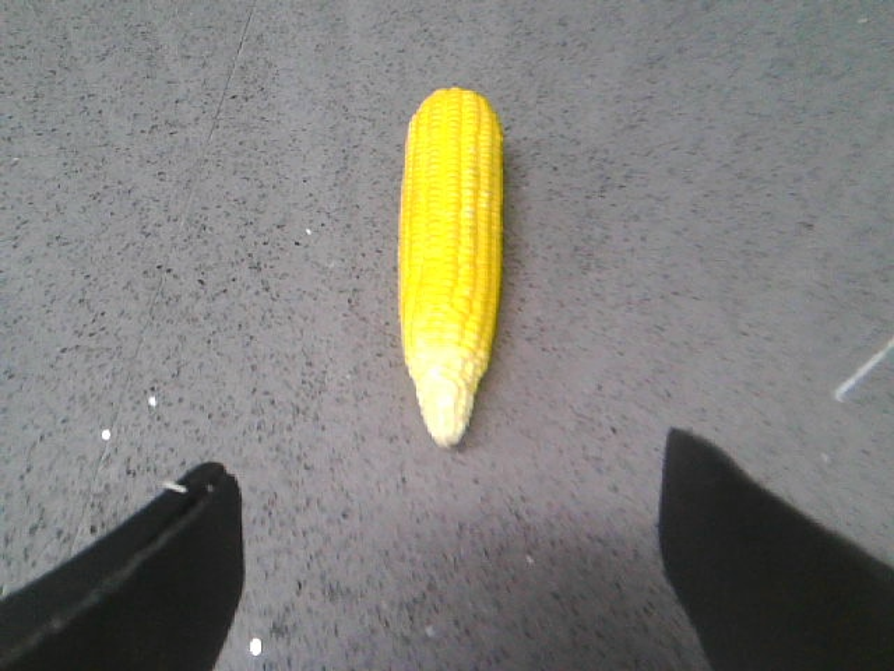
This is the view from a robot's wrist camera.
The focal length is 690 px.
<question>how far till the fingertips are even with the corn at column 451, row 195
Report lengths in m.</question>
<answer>0.213</answer>
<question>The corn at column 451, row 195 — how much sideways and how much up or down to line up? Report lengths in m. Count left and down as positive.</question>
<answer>[0.000, -0.014]</answer>
